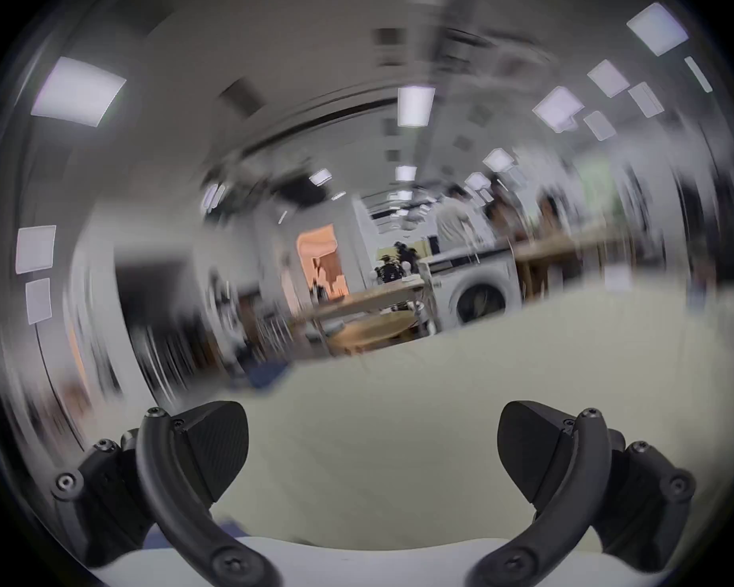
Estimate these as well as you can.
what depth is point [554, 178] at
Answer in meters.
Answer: ~4.318 m
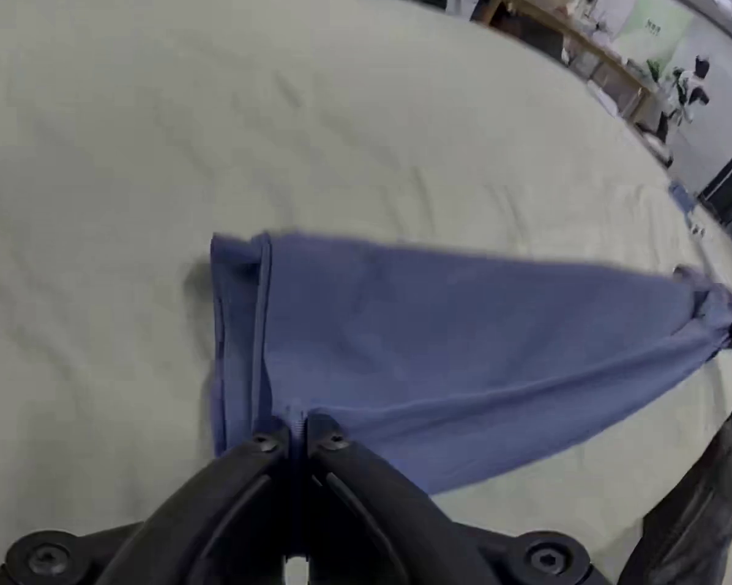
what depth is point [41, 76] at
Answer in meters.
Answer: ~0.173 m
